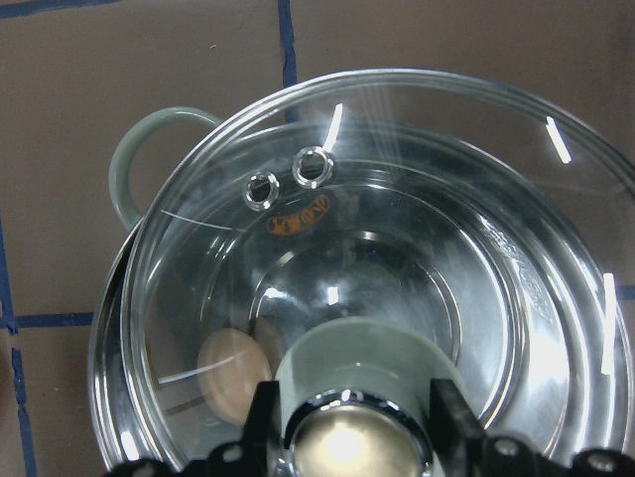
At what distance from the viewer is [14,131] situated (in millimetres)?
348

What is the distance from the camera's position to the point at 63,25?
33.6 cm

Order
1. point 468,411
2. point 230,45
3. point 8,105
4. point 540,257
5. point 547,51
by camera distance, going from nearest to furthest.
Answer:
point 468,411 < point 540,257 < point 547,51 < point 230,45 < point 8,105

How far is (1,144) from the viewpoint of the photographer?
0.350m

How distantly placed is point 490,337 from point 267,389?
0.164 metres

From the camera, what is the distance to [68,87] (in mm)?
340

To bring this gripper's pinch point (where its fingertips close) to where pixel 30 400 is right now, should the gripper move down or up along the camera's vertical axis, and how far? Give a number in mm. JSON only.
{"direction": "down", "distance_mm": 73}

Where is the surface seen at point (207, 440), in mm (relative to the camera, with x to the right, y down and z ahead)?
(-61, 107, 240)

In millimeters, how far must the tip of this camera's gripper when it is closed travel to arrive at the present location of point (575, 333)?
112

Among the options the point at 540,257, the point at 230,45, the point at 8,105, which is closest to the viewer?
the point at 540,257

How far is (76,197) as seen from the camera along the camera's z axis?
0.347m

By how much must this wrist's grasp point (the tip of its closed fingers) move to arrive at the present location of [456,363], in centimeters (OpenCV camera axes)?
(6.8, 1.6, 11.3)

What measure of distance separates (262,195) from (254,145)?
0.030 meters

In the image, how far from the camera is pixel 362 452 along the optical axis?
5.05 inches

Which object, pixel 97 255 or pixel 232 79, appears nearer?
pixel 232 79

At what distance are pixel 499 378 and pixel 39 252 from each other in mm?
341

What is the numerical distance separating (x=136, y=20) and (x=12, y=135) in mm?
131

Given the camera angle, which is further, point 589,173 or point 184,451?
point 589,173

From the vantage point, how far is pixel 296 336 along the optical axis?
0.879ft

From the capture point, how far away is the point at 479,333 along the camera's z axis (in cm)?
26.4

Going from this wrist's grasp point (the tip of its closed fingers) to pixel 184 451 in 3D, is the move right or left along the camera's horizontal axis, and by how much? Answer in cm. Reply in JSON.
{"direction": "left", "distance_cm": 8.0}

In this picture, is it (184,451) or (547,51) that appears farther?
(547,51)

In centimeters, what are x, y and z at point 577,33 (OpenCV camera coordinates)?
(16.6, -13.2, 29.7)

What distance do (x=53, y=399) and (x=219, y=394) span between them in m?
0.198

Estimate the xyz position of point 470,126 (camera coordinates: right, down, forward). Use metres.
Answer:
(0.099, -0.073, 0.310)

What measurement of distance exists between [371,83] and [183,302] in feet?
0.467

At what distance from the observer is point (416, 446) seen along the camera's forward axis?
0.129m
